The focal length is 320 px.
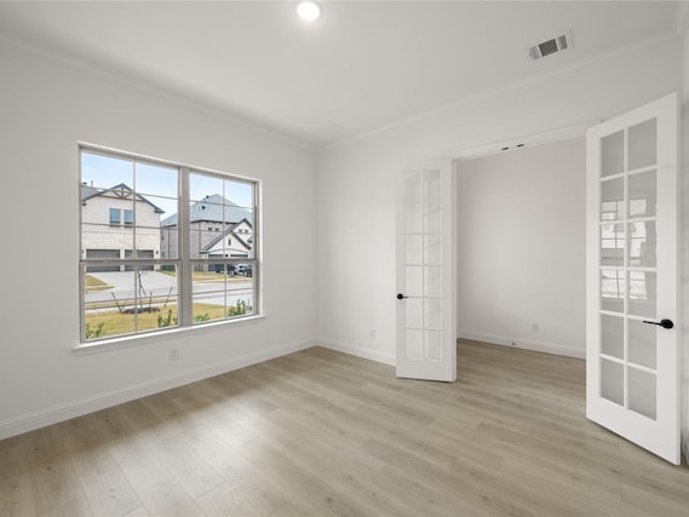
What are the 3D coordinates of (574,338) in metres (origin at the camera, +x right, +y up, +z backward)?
(3.11, -1.08, -4.13)

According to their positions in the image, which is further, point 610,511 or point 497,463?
point 497,463

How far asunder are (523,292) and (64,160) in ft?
18.2

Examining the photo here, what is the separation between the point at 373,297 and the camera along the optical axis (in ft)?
13.8

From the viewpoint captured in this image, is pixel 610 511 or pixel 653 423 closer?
pixel 610 511

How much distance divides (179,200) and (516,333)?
16.0 ft

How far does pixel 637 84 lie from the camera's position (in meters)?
2.38

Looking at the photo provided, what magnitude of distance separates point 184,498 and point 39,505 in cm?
78

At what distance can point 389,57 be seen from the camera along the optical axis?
2.67 meters

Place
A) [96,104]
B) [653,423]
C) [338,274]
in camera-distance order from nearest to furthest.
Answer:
[653,423], [96,104], [338,274]

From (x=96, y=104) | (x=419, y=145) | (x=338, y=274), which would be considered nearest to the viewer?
(x=96, y=104)

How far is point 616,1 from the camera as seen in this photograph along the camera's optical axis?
2.01 m

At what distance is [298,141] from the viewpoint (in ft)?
15.0

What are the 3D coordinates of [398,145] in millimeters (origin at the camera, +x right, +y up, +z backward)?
(688, 1404, -3932)

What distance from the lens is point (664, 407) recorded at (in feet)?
6.45

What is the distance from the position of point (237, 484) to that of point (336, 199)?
11.6ft

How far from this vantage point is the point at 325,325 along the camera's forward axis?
189 inches

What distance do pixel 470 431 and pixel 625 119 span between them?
258 cm

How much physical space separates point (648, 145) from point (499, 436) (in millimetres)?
2345

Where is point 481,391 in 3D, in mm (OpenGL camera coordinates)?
(1372, -1331, -3107)

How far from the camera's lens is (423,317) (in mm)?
3569

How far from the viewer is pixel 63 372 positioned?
2.78 meters

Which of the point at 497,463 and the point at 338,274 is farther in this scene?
the point at 338,274
